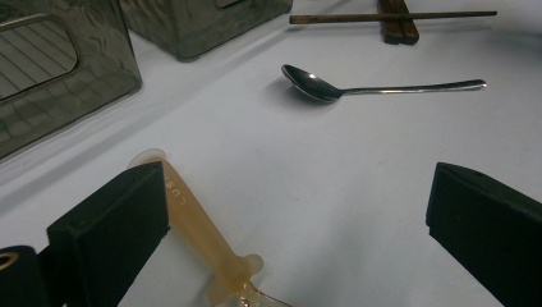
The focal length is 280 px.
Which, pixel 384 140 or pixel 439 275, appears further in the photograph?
pixel 384 140

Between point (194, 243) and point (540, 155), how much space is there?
24.1 centimetres

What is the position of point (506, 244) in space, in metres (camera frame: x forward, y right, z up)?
(0.064, 0.054, -0.021)

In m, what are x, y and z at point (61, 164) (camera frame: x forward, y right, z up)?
(0.152, -0.116, -0.006)

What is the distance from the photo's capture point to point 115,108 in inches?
7.20

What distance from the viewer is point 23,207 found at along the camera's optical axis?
0.134 metres

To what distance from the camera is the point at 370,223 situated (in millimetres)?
149

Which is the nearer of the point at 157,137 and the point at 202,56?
the point at 157,137

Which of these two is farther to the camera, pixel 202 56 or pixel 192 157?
pixel 202 56

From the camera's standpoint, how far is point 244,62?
23.1cm

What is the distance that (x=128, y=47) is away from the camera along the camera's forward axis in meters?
0.172

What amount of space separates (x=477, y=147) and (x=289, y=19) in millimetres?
194

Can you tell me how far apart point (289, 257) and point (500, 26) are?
395 mm

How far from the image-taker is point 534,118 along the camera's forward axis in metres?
0.224

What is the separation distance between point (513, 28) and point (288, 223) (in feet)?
1.276

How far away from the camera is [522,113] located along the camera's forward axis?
22.7 centimetres

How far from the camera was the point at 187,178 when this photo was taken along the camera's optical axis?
0.155 meters

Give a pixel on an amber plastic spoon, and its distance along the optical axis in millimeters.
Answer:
(198, 230), 124 millimeters
